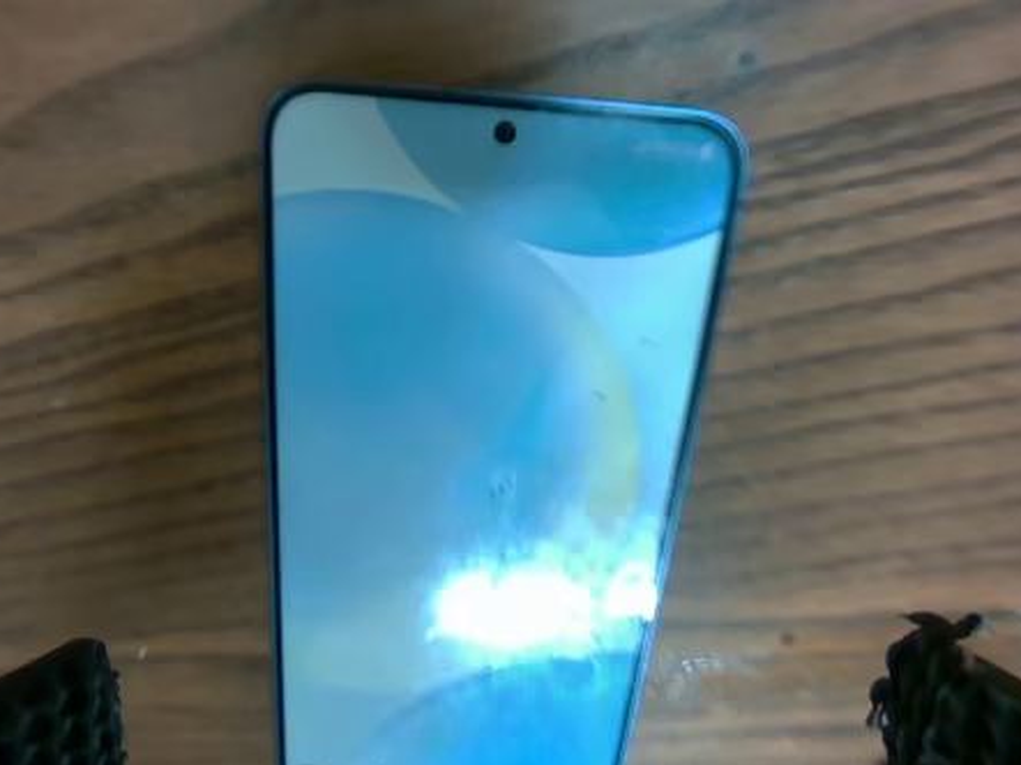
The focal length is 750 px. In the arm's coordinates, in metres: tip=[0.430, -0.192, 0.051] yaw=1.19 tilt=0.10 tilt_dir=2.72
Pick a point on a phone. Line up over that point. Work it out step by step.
Phone: pixel (496, 229)
Where the gripper would land: (475, 513)
Gap right in the picture ≈ 0.003 m
Gap up in the picture ≈ 0.052 m
Picture right, in the arm's axes = (cos(yaw), sin(yaw)) = (cos(1.19), sin(1.19)) = (0.372, 0.928)
Picture up, in the arm's axes = (-sin(yaw), cos(yaw)) = (-0.928, 0.372)
Move = gap right × picture right + gap up × picture up = 0.003 × (0.372, 0.928) + 0.052 × (-0.928, 0.372) = (-0.047, 0.022) m
New position = tip + move = (0.430, -0.192) + (-0.047, 0.022) = (0.383, -0.170) m
Length of the move = √((-0.047)² + 0.022²) = 0.052 m
Lined up already (within 0.02 m)? 0.052 ≥ 0.02, so no
